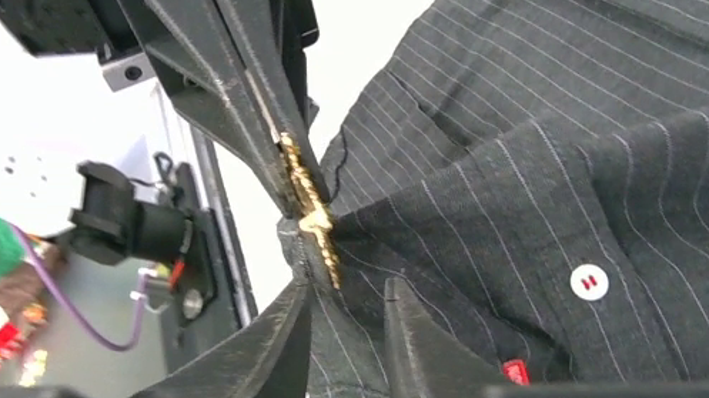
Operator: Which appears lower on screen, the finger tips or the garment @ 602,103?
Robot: In the frame, the finger tips appear lower than the garment @ 602,103.
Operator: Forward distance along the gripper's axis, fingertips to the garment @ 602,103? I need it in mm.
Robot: 175 millimetres along the approach axis.
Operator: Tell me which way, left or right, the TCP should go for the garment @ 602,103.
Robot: Easy: right.
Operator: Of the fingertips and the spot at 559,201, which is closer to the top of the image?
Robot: The spot at 559,201 is closer to the top edge than the fingertips.
